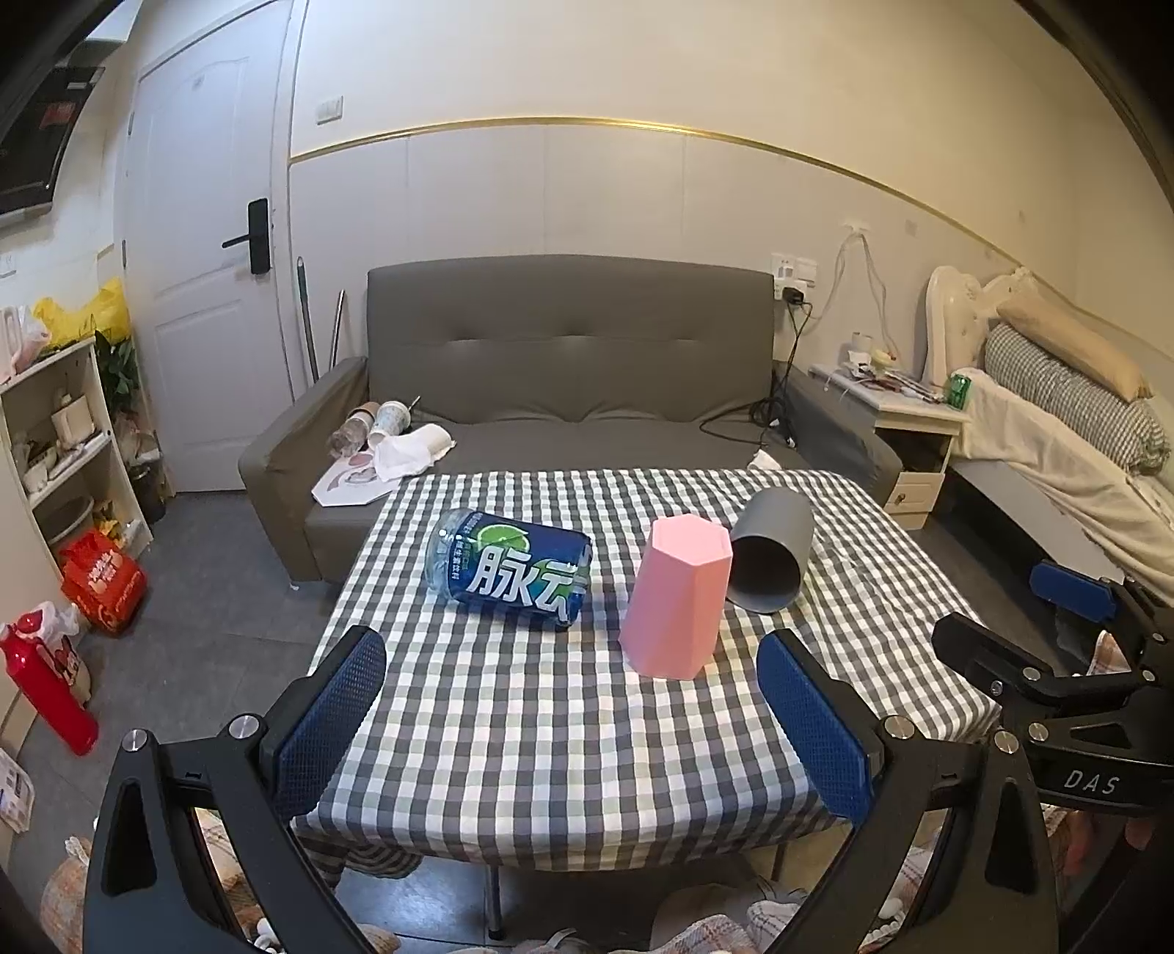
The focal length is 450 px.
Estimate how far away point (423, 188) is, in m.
1.004
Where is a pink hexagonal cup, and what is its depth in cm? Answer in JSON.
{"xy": [670, 624], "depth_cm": 25.8}
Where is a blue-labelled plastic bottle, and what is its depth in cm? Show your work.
Position in the image: (478, 558)
Edges: (427, 543), (587, 583)
Apparent size = √((587 − 427)² + (583 − 543)²) = 165 px
True size ≈ 11.6 cm
Depth = focal length × true size ÷ apparent size = 450 × 11.6 ÷ 165 = 31.6 cm
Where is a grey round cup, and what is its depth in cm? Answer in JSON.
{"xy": [772, 531], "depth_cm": 30.8}
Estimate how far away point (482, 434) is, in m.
1.123
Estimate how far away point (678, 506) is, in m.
0.460
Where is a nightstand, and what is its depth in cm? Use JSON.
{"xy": [919, 428], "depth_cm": 104.9}
